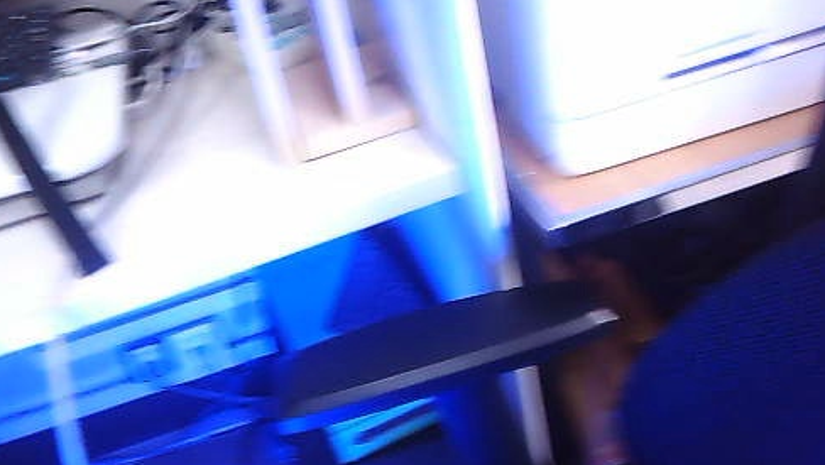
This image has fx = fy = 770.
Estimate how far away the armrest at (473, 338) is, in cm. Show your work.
True size ~ 25.5 cm
Edge pixels: (278, 395), (598, 302)
Size in the image = sqrt((598 - 278)**2 + (395 - 302)**2) = 333 px
Depth = focal length * true size / size in the image = 770 * 25.5 / 333 = 59.0 cm
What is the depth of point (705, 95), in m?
0.605
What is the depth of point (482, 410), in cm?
62.0
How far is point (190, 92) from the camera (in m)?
0.909
